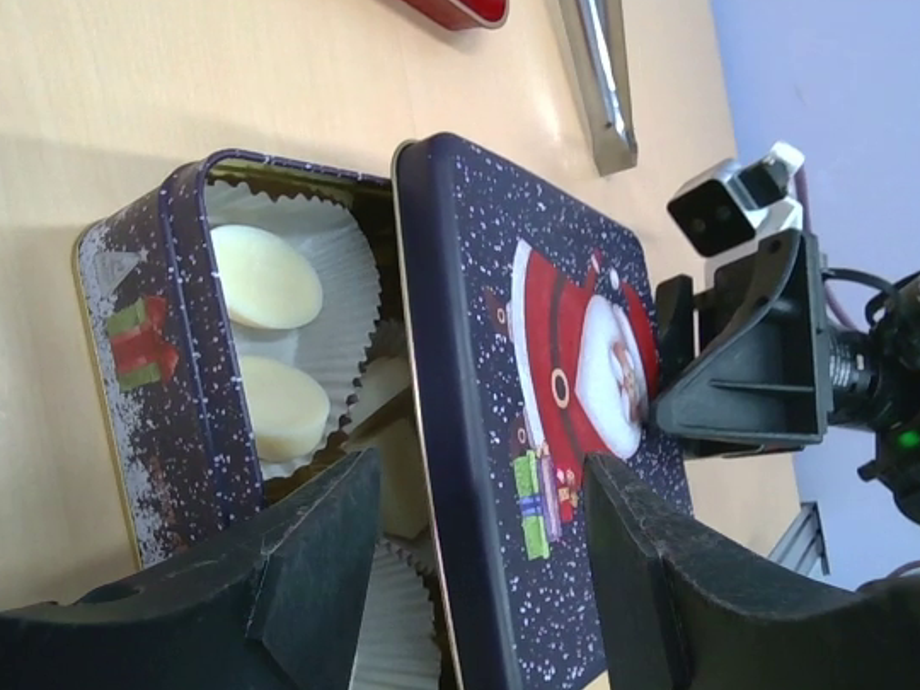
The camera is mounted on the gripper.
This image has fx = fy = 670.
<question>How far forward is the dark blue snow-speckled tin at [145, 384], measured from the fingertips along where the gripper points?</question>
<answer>Around 14 mm</answer>
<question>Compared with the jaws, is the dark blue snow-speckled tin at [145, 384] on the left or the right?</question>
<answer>Left</answer>
